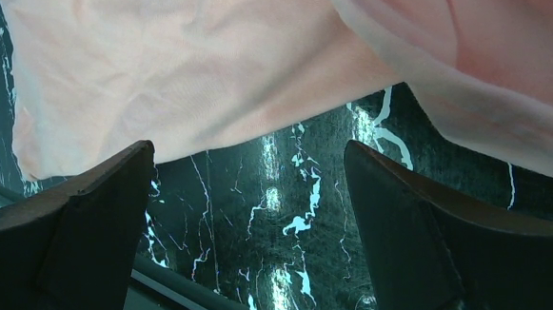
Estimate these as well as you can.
**the depth at the fabric at (196, 9) (inches)? No need to be exact. Leave out the unit.**
9

**Is the fabric at (196, 9) located on the left relative to the gripper in this image? Return a boolean.**
True

